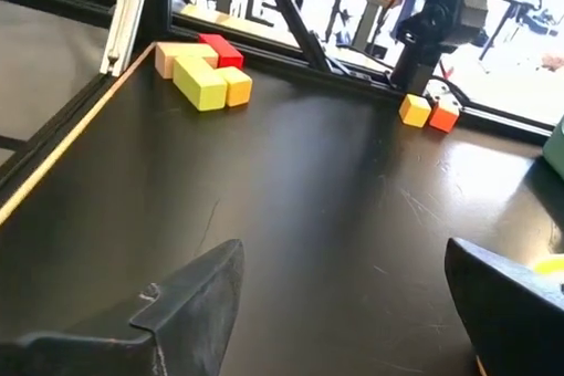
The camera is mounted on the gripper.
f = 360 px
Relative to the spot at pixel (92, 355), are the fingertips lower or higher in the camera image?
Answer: higher
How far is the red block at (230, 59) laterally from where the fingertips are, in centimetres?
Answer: left by 11.5
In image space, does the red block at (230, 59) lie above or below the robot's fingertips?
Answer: above
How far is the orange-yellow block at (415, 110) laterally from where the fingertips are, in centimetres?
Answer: right by 12.0
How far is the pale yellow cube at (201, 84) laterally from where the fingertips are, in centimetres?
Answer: left by 12.8
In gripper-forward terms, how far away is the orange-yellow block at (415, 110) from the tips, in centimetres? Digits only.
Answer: 40.7
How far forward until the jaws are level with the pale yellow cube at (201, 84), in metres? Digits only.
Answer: 0.283
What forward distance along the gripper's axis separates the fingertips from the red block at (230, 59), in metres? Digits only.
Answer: 0.363
